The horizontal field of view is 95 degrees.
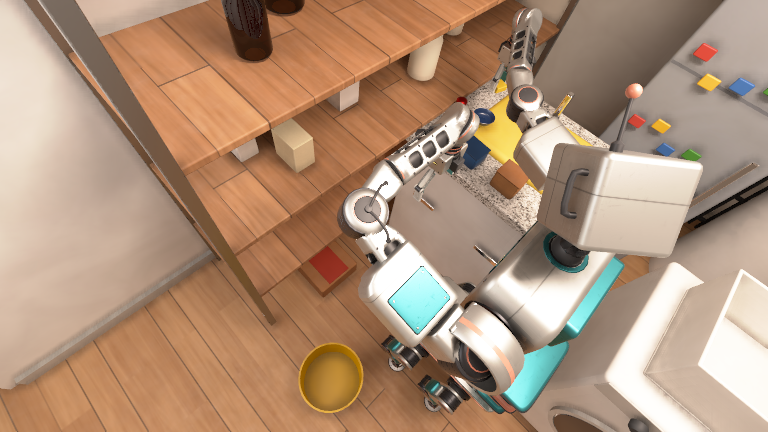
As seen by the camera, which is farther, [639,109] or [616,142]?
[639,109]

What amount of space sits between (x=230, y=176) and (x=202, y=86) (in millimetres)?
456

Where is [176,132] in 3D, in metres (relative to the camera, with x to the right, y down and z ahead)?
(-0.477, -0.192, 0.809)

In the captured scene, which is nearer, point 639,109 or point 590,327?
point 590,327

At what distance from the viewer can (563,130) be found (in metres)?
1.01

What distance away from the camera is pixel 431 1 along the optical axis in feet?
3.96

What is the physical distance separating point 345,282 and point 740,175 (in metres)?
1.91

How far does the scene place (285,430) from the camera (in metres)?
1.68

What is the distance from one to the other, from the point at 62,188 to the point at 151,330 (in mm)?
953

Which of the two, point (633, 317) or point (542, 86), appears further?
point (542, 86)

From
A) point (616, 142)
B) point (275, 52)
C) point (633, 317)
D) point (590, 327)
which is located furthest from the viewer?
point (590, 327)

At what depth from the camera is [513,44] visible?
1174mm

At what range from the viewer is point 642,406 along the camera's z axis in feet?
3.59

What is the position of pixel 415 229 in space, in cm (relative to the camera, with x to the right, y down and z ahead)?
(18.4, 7.9, 205.8)

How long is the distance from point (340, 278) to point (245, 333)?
0.57m

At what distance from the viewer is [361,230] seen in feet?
2.27

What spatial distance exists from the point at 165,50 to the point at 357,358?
140.9 centimetres

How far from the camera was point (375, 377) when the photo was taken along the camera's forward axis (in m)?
1.84

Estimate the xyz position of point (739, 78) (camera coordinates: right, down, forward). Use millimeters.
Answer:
(1329, -514, 1316)

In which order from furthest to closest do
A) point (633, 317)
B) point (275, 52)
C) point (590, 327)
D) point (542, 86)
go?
point (542, 86) → point (590, 327) → point (633, 317) → point (275, 52)

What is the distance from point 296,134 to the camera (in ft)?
4.09

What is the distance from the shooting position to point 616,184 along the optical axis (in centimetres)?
55.7

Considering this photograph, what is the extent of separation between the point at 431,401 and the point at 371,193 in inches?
53.19
